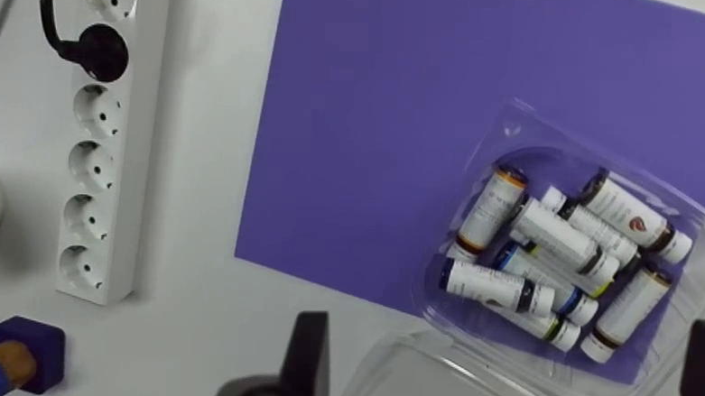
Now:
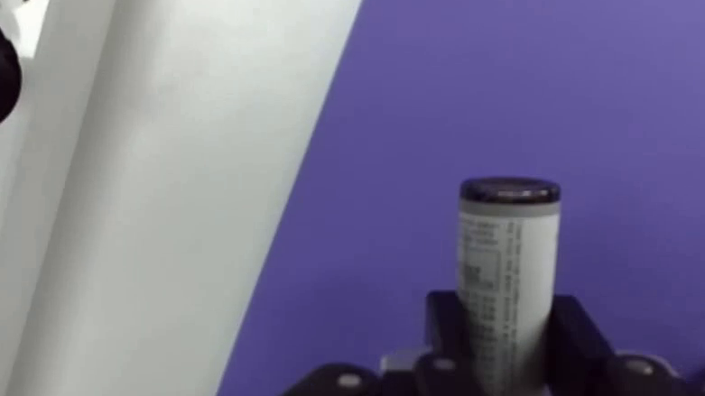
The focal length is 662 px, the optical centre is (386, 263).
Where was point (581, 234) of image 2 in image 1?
[416, 102]
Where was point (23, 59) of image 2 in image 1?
[128, 44]
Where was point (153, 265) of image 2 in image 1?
[202, 145]
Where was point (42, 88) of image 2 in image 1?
[138, 57]
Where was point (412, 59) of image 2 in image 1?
[314, 17]
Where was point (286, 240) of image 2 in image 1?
[265, 123]
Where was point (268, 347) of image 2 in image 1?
[264, 183]
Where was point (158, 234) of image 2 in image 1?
[203, 127]
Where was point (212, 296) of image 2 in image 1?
[233, 158]
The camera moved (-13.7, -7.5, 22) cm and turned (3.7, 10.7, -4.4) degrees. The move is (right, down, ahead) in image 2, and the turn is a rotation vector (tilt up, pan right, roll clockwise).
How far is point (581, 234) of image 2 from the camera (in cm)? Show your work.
Same point in image 1: (416, 102)
Lens distortion: small
Without the rotation = (416, 102) rotated by (-3.7, -10.7, 4.4) degrees = (303, 144)
Parallax in x = 303 - 581 = -278 px
Pixels from centre = 303 - 386 = -83 px
Depth = (focal length · move right - pixels from centre · move ahead) / parallax = (662 · (-13.7) - (-83) · 22) / (-278) = (-9069.4 - (-1826)) / (-278) = -7243.4 / (-278) = 26.1 cm
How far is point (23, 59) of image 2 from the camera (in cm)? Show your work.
Same point in image 1: (128, 44)
Lens distortion: small
Without the rotation = (128, 44) rotated by (-3.7, -10.7, 4.4) degrees = (-2, 47)
Parallax in x = -2 - 23 = -25 px
Pixels from centre = -2 - 386 = -388 px
Depth = (focal length · move right - pixels from centre · move ahead) / parallax = (662 · (-13.7) - (-388) · 22) / (-25) = (-9069.4 - (-8536)) / (-25) = -533.4 / (-25) = 21.3 cm
